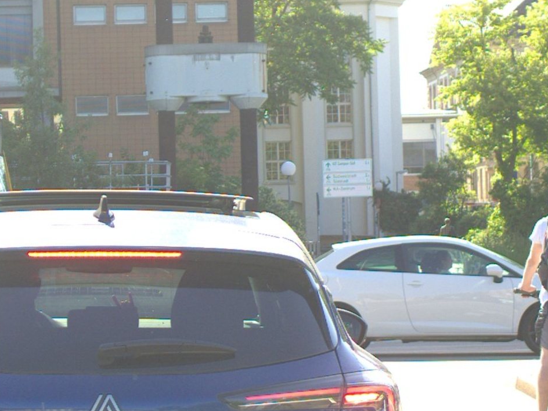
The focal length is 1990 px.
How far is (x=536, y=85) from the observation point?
251 ft

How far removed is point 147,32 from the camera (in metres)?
79.5

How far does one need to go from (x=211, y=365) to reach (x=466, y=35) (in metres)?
75.6

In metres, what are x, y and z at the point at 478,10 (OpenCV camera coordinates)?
(8.07, -7.65, 79.21)

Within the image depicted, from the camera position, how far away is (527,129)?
3119 inches

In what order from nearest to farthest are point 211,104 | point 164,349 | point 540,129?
point 164,349, point 211,104, point 540,129

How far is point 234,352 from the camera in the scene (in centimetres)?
493

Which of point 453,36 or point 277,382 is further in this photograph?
point 453,36

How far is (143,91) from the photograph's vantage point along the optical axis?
79526mm

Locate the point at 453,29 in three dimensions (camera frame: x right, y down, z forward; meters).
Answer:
(7.12, -6.95, 79.92)

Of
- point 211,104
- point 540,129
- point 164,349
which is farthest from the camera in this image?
point 540,129

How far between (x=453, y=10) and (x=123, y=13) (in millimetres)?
13075

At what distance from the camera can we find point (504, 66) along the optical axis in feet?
251

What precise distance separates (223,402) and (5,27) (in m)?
75.5

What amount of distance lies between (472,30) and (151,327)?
75.7 m

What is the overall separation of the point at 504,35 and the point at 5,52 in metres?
19.8

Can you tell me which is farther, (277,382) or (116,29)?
(116,29)

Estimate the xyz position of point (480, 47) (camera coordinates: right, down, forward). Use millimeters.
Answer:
(8185, -6193, 79501)

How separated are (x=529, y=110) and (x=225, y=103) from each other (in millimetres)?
14991

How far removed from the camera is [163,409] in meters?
4.88

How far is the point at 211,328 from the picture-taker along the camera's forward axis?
16.1 feet

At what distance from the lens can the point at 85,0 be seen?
79379mm
